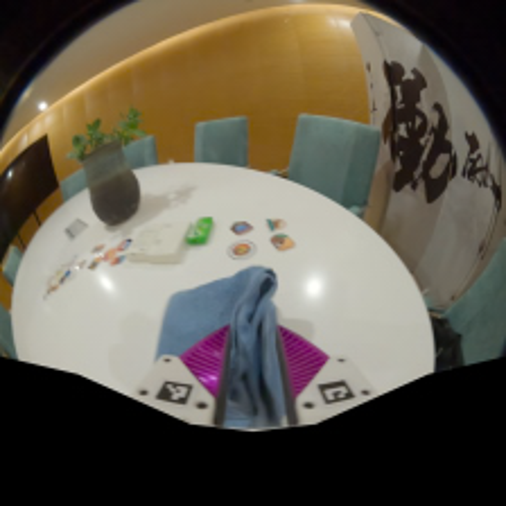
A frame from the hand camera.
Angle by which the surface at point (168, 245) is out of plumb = 89 degrees
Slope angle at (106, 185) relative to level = 76 degrees
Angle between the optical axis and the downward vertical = 49 degrees
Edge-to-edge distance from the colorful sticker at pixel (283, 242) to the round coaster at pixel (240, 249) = 4.0cm
